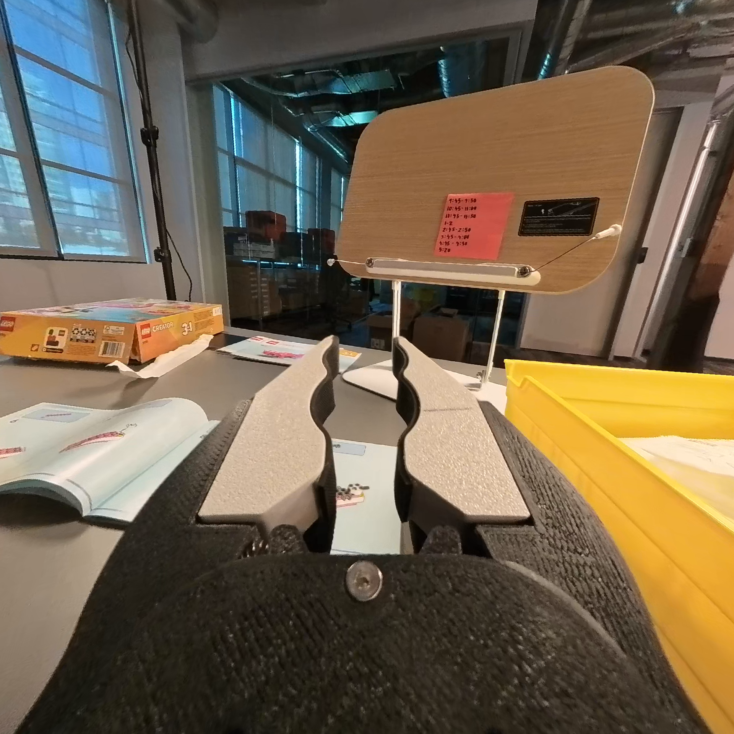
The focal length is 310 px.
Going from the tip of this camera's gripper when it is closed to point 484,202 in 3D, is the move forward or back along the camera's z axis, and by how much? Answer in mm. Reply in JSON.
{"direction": "forward", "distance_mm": 215}

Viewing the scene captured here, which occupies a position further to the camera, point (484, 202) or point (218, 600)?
point (484, 202)

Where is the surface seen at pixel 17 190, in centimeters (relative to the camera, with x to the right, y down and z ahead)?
(-254.3, -127.9, 223.7)

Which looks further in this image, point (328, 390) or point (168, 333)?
point (168, 333)

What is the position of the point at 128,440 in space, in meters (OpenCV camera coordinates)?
(-0.182, 0.056, 0.235)

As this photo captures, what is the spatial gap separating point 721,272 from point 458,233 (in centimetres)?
278.4

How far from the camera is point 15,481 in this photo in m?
0.19

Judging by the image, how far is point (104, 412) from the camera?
31.8cm

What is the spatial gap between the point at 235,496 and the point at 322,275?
4158 millimetres

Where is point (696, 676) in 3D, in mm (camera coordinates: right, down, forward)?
(97, 91, 91)

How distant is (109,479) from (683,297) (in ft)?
10.10

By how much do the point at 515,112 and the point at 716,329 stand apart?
15.510 ft

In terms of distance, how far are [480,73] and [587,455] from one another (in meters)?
4.46

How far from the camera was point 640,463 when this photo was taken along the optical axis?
10.7cm

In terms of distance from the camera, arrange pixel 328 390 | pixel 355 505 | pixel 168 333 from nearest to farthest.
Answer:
1. pixel 328 390
2. pixel 355 505
3. pixel 168 333

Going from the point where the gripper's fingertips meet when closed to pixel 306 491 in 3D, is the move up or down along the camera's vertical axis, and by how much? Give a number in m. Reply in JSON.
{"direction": "down", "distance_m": 0.041}

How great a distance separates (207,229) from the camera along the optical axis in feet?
10.86

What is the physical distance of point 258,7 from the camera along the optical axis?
8.133ft

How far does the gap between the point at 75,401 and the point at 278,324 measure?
3891 mm

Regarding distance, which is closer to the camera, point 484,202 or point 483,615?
point 483,615

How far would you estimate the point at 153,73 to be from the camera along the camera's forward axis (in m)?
2.79

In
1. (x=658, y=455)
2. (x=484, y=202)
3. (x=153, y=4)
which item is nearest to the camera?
(x=658, y=455)

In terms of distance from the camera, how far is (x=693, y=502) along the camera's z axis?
0.09 metres

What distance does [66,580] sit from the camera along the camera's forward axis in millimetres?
156

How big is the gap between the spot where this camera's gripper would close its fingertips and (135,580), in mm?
119

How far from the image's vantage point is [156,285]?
126.68 inches

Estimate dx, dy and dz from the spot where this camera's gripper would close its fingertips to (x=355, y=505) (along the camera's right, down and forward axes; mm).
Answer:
(-8, 111, 63)
